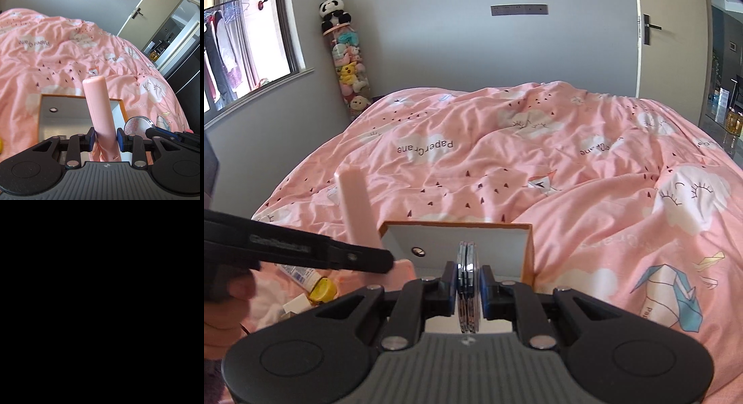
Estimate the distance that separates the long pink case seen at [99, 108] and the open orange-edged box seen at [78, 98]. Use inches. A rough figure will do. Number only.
7
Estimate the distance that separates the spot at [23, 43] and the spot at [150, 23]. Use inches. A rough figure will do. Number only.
92
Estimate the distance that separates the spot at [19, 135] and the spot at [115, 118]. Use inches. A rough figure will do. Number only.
11
